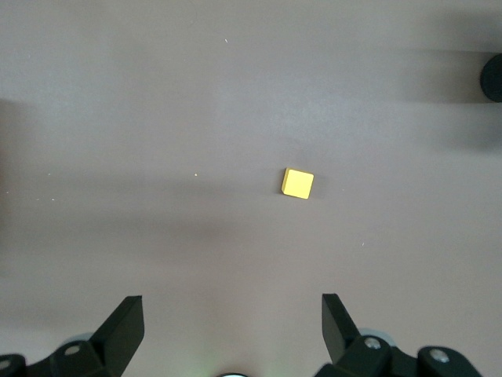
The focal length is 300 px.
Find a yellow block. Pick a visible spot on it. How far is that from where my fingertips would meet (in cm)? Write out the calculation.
Where the fingertips would meet: at (232, 300), depth ~ 16.4 cm
Yellow block: at (296, 184), depth ~ 59.5 cm
Ahead = object depth - fingertip depth = 59.5 - 16.4 = 43.1 cm
Right of the fingertips ~ 9.7 cm
Down from the fingertips ~ -7.1 cm
Distance = sqrt(ahead**2 + right**2 + down**2) = sqrt(43.1**2 + 9.7**2 + (-7.1)**2) = 44.7 cm
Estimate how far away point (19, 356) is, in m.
0.099
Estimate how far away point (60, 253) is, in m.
0.672
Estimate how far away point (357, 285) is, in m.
0.675
